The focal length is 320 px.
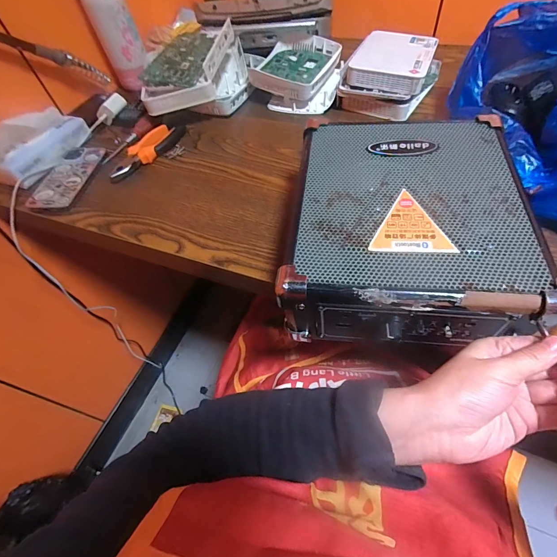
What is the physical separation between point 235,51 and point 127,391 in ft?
3.095

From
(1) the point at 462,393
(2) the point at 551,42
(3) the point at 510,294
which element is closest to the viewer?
(1) the point at 462,393

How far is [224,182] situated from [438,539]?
0.449m

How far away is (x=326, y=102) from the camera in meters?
0.545

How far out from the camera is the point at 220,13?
61.3 cm

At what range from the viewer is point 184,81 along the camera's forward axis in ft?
1.675

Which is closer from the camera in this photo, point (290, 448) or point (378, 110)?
point (290, 448)

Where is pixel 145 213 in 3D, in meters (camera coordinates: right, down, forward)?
(-0.186, -0.091, 0.461)

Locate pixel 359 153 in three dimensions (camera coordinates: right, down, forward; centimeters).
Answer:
(8.6, -13.3, 33.6)

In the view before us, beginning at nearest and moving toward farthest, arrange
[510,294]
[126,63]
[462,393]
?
[462,393]
[510,294]
[126,63]

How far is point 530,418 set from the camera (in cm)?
20.6

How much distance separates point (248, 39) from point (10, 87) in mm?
422

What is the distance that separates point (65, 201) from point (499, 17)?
0.660m

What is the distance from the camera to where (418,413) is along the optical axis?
0.205m

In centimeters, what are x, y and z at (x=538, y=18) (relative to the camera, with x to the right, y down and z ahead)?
(34.5, -34.6, 41.0)

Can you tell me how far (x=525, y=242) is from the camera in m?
0.246

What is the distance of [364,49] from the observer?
1.708ft

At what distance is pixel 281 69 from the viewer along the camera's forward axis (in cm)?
58.2

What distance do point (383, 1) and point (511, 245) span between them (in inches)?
25.97

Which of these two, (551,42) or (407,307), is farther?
(551,42)

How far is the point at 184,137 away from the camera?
0.544 metres

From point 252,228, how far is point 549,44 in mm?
486

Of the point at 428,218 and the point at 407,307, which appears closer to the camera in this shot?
the point at 407,307
